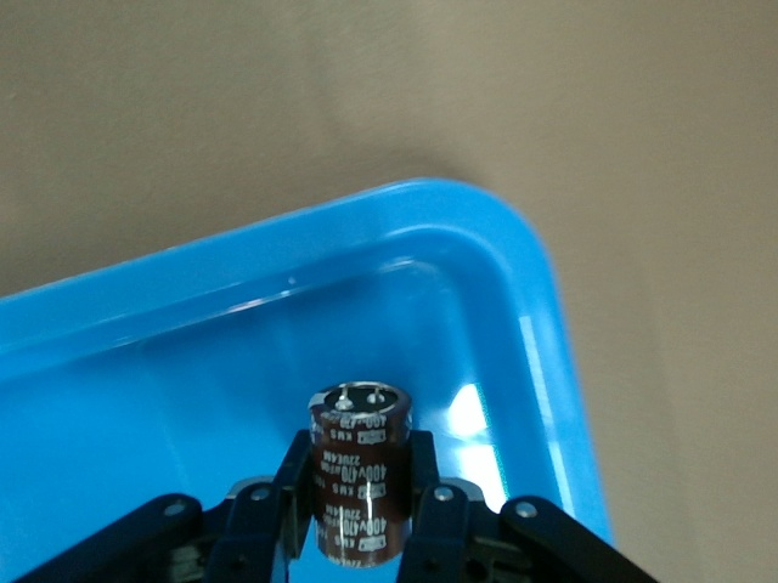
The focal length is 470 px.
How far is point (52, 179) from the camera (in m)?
0.151
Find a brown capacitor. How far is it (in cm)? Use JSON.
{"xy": [359, 467], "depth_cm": 12.8}
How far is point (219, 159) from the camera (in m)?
0.152
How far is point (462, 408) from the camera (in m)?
0.165
